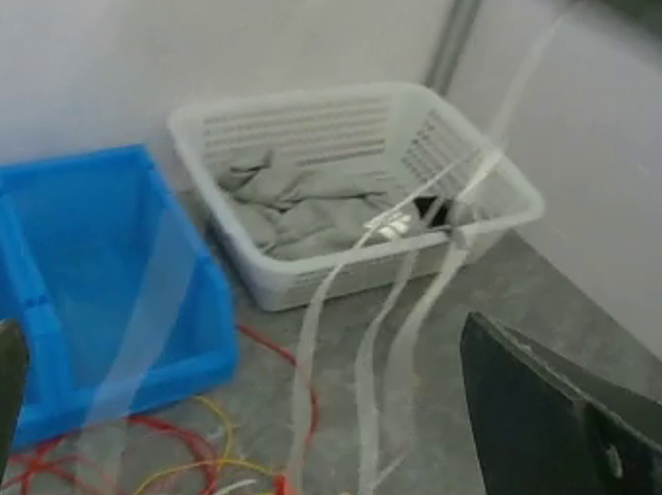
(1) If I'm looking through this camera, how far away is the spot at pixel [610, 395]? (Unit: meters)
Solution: ~0.106 m.
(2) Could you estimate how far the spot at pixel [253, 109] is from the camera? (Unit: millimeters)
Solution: ~853 mm.
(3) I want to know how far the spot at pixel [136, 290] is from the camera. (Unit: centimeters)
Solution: ~74.1 cm.
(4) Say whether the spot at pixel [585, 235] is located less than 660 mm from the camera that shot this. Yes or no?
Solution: No.
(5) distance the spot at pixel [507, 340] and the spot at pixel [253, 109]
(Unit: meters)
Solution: ~0.751 m.
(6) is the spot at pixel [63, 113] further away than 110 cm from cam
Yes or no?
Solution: No.
